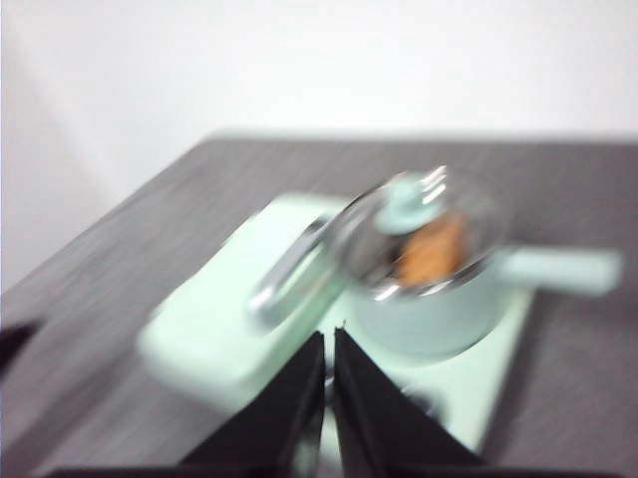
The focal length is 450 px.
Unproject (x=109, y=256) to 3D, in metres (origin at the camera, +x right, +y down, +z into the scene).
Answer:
(-0.386, 0.034, 0.799)

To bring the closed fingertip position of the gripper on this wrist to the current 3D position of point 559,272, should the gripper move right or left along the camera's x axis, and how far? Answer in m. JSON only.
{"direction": "right", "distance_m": 0.185}

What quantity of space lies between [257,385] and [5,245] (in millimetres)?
1261

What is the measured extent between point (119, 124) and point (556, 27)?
1.124 meters

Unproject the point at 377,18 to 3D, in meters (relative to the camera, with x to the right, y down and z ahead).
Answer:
(0.081, -0.356, 0.732)

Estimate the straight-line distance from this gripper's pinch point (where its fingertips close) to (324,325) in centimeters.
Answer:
34.8

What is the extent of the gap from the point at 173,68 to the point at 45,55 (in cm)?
49.1

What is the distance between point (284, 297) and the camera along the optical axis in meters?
0.443

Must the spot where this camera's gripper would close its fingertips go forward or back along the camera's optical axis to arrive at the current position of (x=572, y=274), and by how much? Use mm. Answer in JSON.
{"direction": "forward", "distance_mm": 233}

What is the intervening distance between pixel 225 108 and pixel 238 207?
340 mm

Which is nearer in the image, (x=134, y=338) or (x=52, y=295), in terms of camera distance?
(x=134, y=338)

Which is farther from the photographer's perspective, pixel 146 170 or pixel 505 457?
pixel 146 170

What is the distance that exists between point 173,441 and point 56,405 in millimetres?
194

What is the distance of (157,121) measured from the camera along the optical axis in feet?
3.897

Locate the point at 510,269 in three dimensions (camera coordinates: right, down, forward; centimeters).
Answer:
(15.5, 2.7, 38.1)

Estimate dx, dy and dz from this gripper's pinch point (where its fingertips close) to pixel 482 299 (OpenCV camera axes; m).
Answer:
(0.129, 0.022, 0.253)

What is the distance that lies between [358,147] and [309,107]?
0.481 feet

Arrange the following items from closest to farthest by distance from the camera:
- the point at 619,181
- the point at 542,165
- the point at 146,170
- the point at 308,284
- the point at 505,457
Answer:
the point at 505,457 < the point at 308,284 < the point at 619,181 < the point at 542,165 < the point at 146,170

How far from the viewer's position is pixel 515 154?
0.697 m

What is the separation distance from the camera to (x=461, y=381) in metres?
0.375

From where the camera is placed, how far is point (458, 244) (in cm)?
39.5

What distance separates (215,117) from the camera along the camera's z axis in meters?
1.071

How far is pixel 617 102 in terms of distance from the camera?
635 millimetres

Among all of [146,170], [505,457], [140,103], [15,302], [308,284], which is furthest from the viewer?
[146,170]

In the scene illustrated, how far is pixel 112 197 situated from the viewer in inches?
61.99

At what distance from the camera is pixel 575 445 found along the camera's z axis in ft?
1.196
